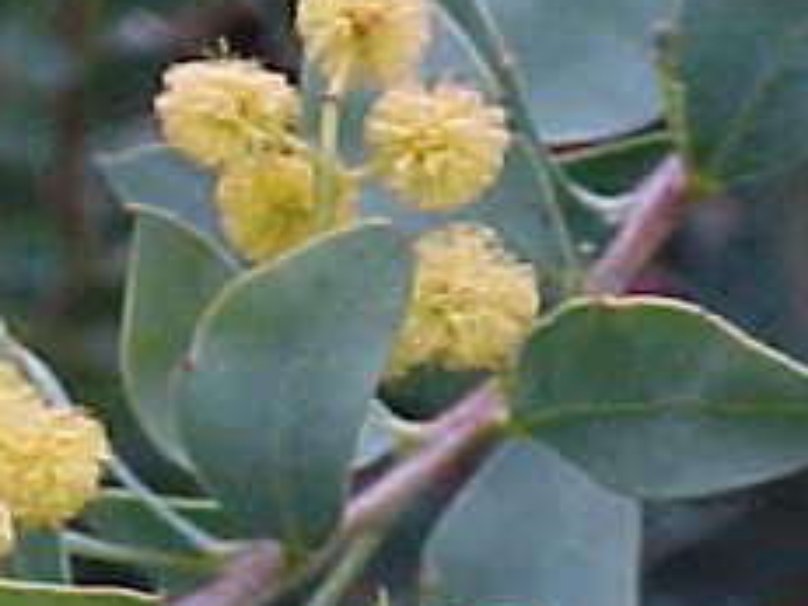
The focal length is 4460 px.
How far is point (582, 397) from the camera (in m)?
0.298
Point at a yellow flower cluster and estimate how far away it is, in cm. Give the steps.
Position in the image: (393, 155)
Edges: (229, 57), (526, 331)
Apparent span = √((526 − 229)² + (331 − 57)²) = 404 px
True span ≈ 2.6 cm
Distance = focal length × true span / apparent span = 4460 × 2.6 / 404 = 28.7 cm
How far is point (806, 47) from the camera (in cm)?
30.3
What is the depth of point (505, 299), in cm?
29.5
